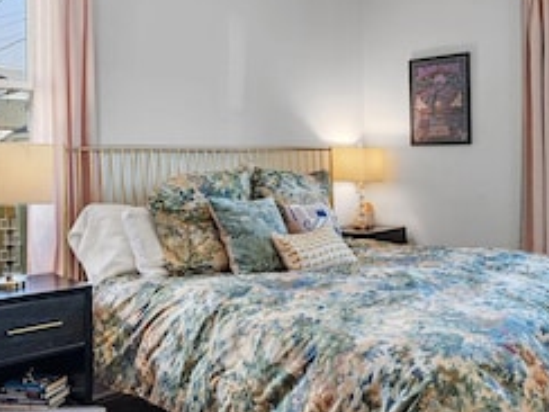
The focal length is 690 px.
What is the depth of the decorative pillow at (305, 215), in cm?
351.2
